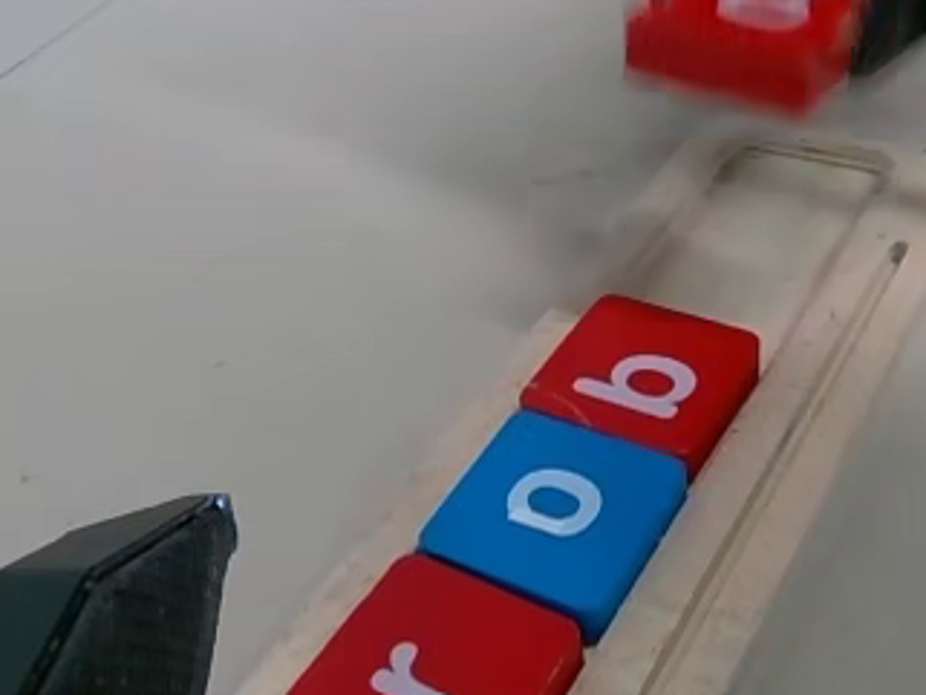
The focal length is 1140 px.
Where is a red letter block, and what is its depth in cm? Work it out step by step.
Location: (659, 376)
Endpoints: (565, 341), (736, 409)
Apparent span = √((736 - 565)² + (409 - 341)²) = 184 px
True span ≈ 3.2 cm
Depth = focal length · true span / apparent span = 1140 · 3.2 / 184 = 19.8 cm
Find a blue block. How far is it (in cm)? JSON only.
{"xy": [563, 506], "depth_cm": 16.6}
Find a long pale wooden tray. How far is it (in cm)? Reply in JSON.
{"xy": [812, 246], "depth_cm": 21.5}
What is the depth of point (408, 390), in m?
0.20
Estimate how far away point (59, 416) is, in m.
0.21
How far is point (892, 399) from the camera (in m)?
0.19
